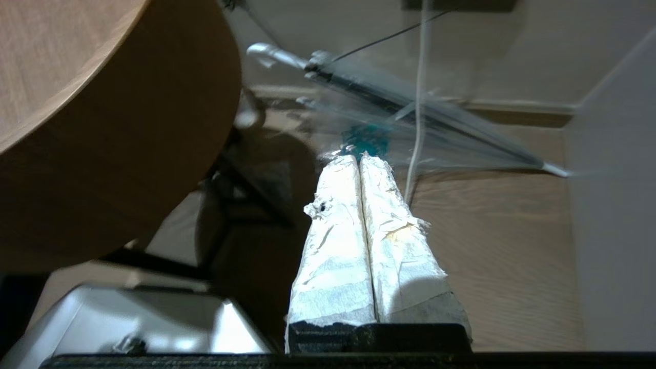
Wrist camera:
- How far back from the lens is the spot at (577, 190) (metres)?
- 0.709 m
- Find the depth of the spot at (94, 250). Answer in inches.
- 12.2 in
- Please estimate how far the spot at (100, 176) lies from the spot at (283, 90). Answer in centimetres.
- 64.7 cm
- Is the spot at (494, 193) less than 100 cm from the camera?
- yes
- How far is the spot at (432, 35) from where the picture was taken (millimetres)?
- 602 mm
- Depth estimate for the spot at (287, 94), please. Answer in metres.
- 0.857 m
